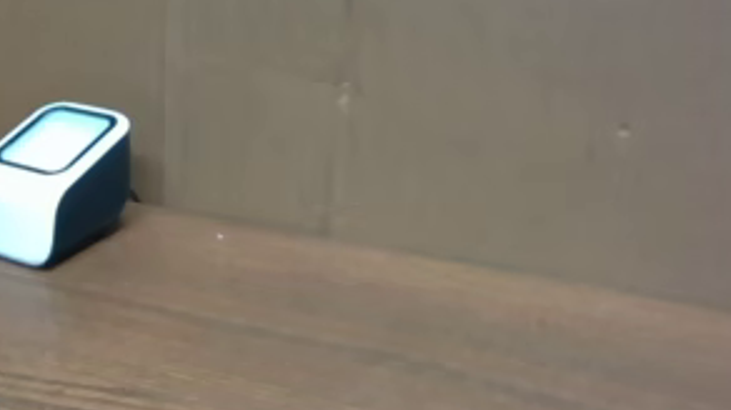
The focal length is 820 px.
line length the spot at pixel (128, 293) to the spot at pixel (607, 8) (centimeters) = 36.2
line length the spot at pixel (434, 366) to the spot at pixel (81, 328) (centimeters) = 21.6
line length the spot at pixel (269, 343) to the spot at pixel (504, 363) (centimeters) = 14.1
lens-to-spot at pixel (504, 363) distance (centimeters) = 50.7
the spot at pixel (607, 8) depth estimate (centimeters) = 56.7
